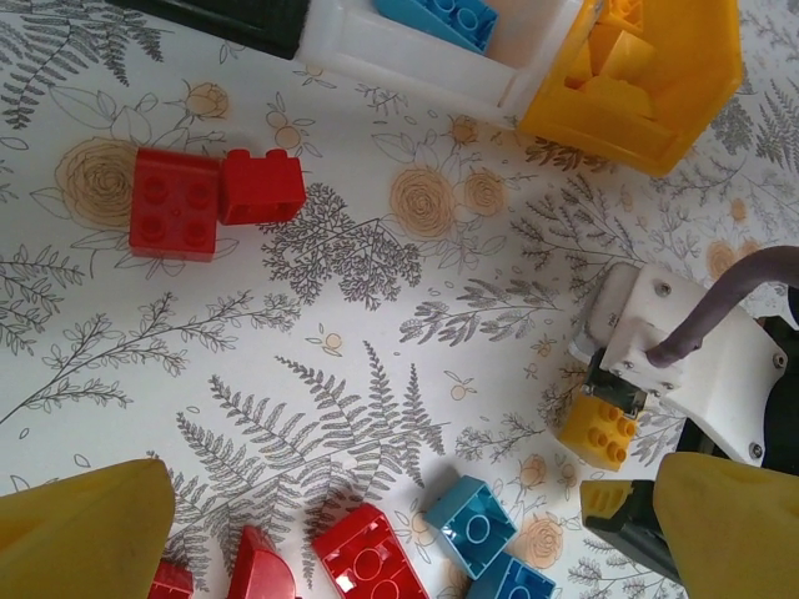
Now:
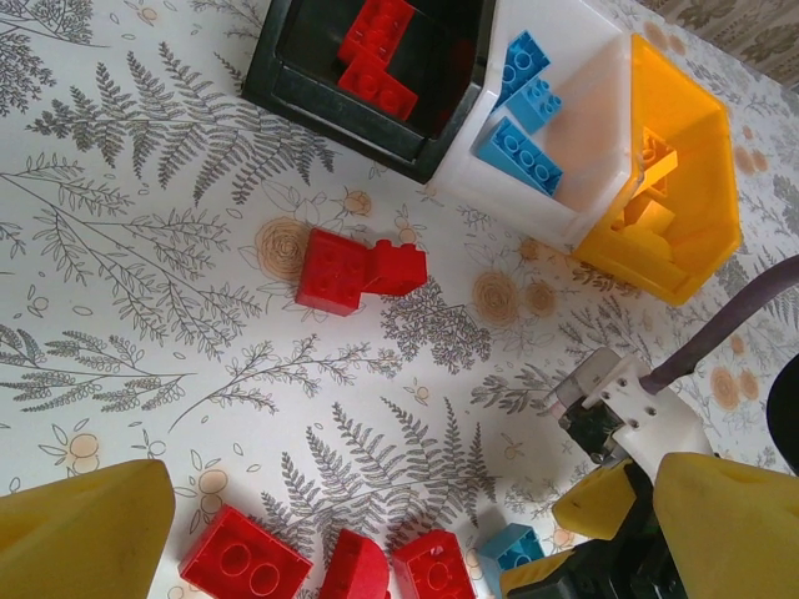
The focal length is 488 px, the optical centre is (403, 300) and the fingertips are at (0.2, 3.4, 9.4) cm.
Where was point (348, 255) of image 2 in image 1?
[188, 179]
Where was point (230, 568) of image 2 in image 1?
out of view
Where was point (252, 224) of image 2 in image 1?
[47, 154]
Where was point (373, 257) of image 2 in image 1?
[223, 178]
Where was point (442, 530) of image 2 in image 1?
[374, 505]
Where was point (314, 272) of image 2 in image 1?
[140, 212]
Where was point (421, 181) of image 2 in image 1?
[286, 56]
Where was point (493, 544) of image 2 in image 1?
[445, 502]
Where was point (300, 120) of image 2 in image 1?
out of view
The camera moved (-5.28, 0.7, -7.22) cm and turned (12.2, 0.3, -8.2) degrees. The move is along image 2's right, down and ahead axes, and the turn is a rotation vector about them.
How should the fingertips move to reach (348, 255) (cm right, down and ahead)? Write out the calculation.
In image 1: (188, 179)
Lens distortion: small
Without the rotation = (188, 179) rotated by (-12.2, -0.3, 8.2) degrees = (204, 256)
Parallax in x = 204 - 348 = -144 px
Pixels from centre = 204 - 403 = -199 px
Depth = (focal length * move right - pixels from centre * move ahead) / parallax = (488 * (-5.28) - (-199) * (-7.22)) / (-144) = (-2576.64 - 1436.78) / (-144) = -4013.42 / (-144) = 27.9 cm
Right of the camera = (x - centre x) * depth / focal length = (348 - 403) * 27.9 / 488 = -3.1 cm
Down from the camera = (y - centre y) * depth / focal length = (255 - 300) * 27.9 / 488 = -2.6 cm
From the fingertips = (right, down, depth) - fingertips = (-3.1, -2.6, 27.9) - (0.2, 3.4, 9.4) = (-3.3, -6.0, 18.5) cm
If I closed now, would that point be between the fingertips? no
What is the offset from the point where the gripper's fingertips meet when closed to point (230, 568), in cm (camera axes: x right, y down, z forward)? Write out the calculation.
In image 1: out of view, so can't triangulate
Depth by eye: about 20.8 cm
Right of the camera: about -7.5 cm
Down from the camera: about 11.6 cm
From the fingertips = (right, down, depth) - fingertips = (-7.5, 11.6, 20.8) - (0.2, 3.4, 9.4) = (-7.7, 8.2, 11.4) cm
If I closed now, would that point be between the fingertips? no
